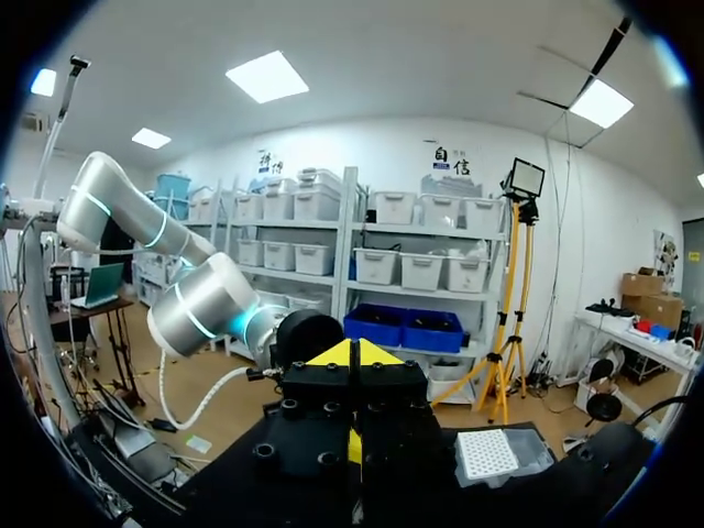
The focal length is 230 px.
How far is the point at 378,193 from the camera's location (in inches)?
61.90

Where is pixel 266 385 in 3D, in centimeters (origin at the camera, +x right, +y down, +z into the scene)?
(-75.4, 107.6, 162.7)

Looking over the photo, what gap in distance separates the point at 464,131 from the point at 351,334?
2184mm

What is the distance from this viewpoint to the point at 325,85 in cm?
168.0

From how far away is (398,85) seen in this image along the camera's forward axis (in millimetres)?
1606

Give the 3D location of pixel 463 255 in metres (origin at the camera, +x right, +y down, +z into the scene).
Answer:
(0.696, -0.010, 1.401)

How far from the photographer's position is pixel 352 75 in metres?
1.53

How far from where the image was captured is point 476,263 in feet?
4.44

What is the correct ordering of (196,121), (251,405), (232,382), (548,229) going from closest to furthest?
(251,405)
(232,382)
(548,229)
(196,121)

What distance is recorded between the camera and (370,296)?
2143 millimetres

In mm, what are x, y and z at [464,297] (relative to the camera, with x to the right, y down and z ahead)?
(722, 270, 1419)

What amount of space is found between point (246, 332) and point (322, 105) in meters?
2.40

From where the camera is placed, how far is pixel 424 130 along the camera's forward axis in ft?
6.68

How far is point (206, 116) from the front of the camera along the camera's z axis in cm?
199.7

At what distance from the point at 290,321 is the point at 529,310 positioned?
233.6 centimetres

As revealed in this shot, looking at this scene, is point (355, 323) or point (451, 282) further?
point (355, 323)

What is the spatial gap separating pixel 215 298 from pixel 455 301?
2015mm

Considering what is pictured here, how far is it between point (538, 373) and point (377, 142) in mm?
2925

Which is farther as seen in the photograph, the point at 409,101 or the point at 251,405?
the point at 409,101

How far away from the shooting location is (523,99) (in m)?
1.29

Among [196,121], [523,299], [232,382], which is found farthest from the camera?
[196,121]

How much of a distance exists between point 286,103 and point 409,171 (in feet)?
4.84
